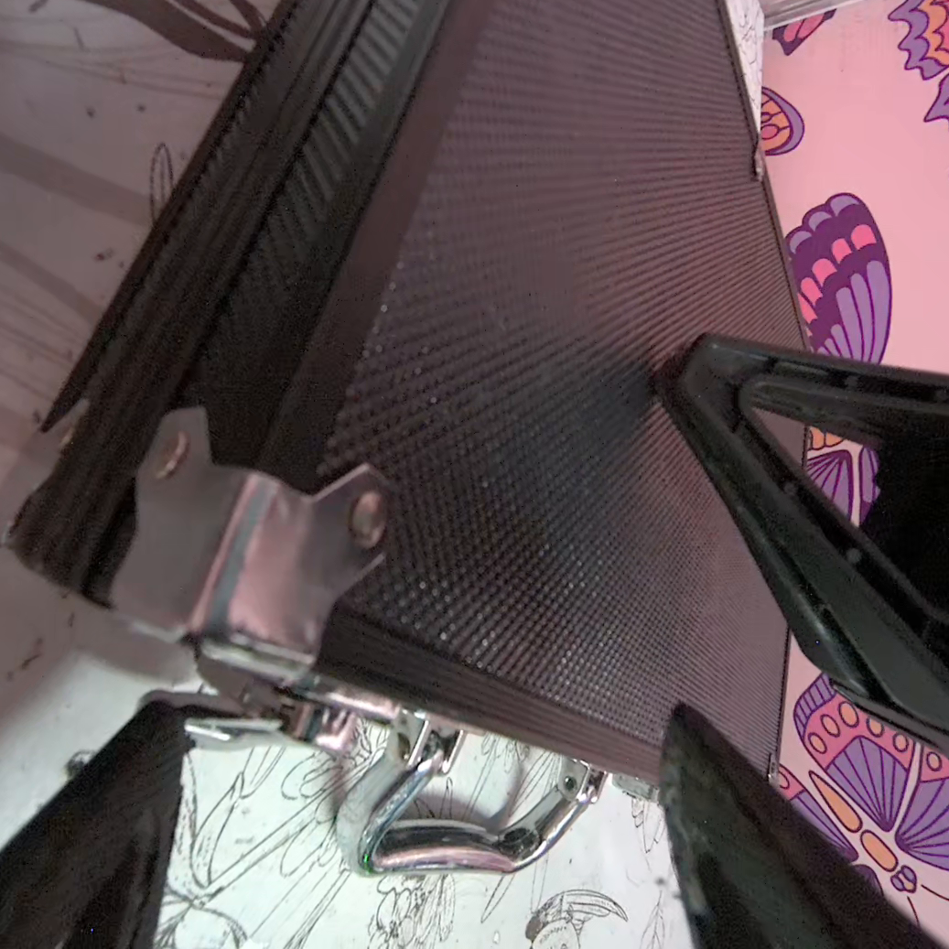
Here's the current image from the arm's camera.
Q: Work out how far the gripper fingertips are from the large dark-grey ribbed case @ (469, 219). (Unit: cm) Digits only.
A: 7.4
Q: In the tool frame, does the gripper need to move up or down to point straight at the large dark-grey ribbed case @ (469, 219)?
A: up
